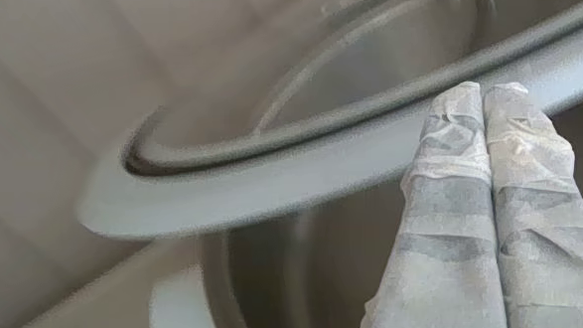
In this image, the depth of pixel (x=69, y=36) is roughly 16.8 in.
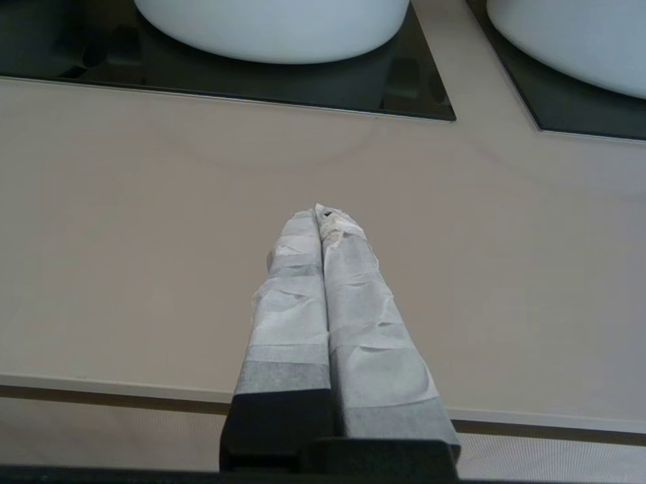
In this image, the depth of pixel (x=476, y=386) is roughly 10.2 in.
